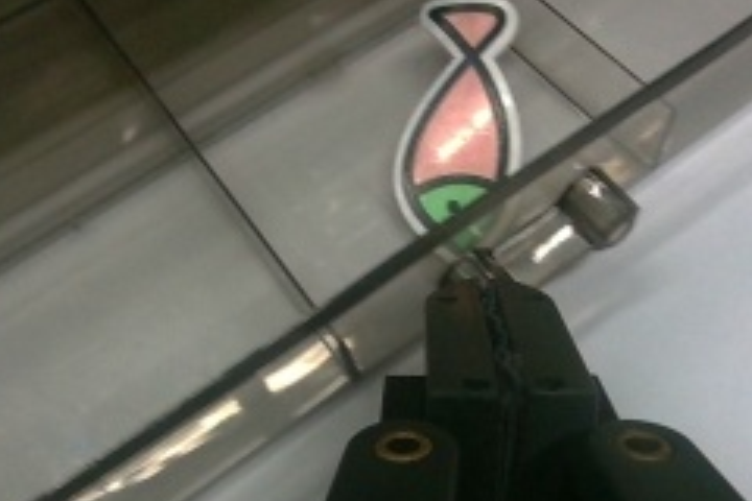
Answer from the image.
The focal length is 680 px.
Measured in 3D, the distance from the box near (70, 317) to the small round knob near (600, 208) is 0.10m.
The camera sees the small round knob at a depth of 0.11m.
